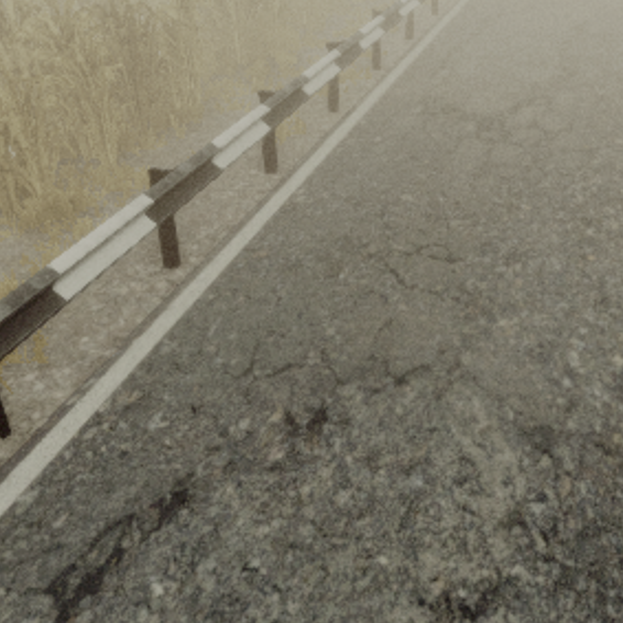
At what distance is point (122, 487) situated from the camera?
4016mm

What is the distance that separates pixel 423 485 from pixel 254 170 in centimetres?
477

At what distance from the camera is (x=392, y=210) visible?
21.0ft

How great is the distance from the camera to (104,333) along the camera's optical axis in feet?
17.7

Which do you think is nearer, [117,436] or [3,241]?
[117,436]

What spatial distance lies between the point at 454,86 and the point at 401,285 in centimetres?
497

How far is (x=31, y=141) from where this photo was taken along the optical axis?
6731mm

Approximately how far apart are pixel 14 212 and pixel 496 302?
4730mm

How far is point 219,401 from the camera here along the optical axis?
14.7 feet

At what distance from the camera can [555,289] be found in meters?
5.19

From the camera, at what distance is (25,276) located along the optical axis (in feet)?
20.2

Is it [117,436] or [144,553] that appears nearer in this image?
[144,553]

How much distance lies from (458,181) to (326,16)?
7162 mm

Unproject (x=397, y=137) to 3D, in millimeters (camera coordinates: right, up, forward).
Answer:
(998, 2023, 7861)

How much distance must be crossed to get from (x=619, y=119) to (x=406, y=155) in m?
2.76

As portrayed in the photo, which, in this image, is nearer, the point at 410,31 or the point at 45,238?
the point at 45,238

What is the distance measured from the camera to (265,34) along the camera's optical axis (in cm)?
1065

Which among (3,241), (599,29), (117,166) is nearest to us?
(3,241)

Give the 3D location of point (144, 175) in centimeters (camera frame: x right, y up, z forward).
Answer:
(-171, 145, 734)

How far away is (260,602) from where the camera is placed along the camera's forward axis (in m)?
3.38

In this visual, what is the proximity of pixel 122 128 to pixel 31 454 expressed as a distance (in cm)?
472

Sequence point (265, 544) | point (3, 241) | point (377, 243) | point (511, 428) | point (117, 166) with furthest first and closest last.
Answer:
point (117, 166)
point (3, 241)
point (377, 243)
point (511, 428)
point (265, 544)

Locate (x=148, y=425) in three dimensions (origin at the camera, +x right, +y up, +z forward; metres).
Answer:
(-0.95, -0.65, 4.39)
